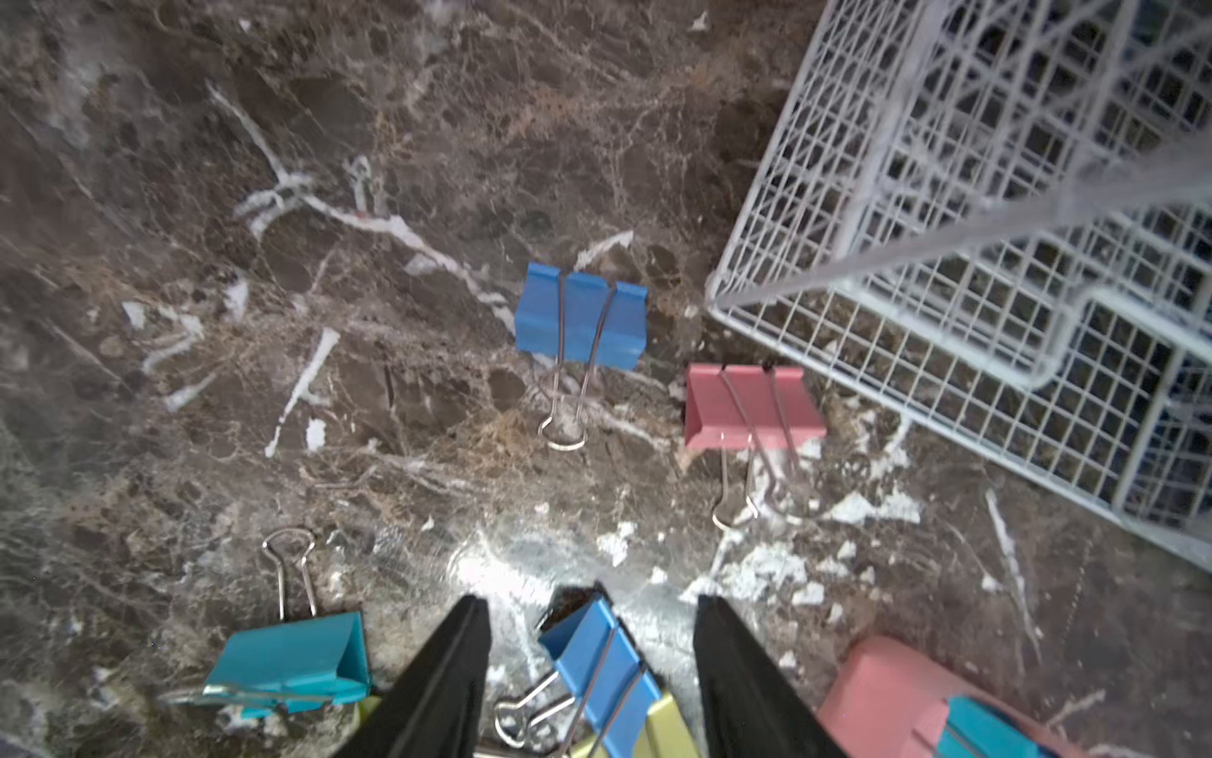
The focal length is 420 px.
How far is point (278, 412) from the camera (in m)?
0.173
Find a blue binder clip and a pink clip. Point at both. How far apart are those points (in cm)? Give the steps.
Blue binder clip: pixel (603, 672), depth ≈ 17.4 cm
Pink clip: pixel (717, 427), depth ≈ 16.4 cm
Gap across the image ≈ 10.4 cm
Depth gap = 17.4 − 16.4 = 1.0 cm
Distance = √(gap across the image² + depth gap²) = √(10.4² + 1.0²) = 10.4 cm
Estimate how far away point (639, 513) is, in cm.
18.6
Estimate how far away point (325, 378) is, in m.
0.174
